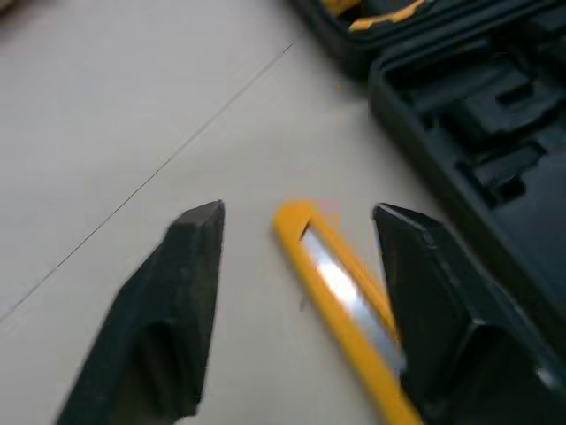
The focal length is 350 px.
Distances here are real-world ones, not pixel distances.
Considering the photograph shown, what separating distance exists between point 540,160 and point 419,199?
0.198 feet

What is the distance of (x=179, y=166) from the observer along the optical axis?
23.9cm

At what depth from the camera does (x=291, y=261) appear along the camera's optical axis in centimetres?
17.9

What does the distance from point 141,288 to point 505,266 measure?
152mm

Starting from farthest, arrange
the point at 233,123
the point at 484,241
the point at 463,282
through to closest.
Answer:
1. the point at 233,123
2. the point at 484,241
3. the point at 463,282

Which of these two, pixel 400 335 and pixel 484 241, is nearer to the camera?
pixel 400 335

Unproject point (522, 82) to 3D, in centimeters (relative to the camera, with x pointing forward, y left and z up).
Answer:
(18.5, -13.0, 6.9)

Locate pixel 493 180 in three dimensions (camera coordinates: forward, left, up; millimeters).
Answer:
(165, -102, 15)

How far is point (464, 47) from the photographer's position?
0.20m

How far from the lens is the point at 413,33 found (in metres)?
0.20

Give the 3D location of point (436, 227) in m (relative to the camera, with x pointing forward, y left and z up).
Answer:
(0.072, -0.032, -0.004)

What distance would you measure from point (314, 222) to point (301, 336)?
0.198 ft

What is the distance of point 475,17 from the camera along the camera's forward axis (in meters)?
0.20

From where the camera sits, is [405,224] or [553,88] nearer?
[405,224]

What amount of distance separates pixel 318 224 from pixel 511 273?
91 millimetres

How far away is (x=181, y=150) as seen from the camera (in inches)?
9.70

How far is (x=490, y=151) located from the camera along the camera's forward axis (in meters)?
0.17

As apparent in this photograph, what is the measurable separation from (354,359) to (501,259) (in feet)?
0.26

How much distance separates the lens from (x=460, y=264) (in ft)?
0.21

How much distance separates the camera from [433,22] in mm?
201

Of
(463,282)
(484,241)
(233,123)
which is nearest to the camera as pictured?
(463,282)

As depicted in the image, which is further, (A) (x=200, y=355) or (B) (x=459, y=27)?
(B) (x=459, y=27)

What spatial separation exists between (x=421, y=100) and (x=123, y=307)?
0.19 meters
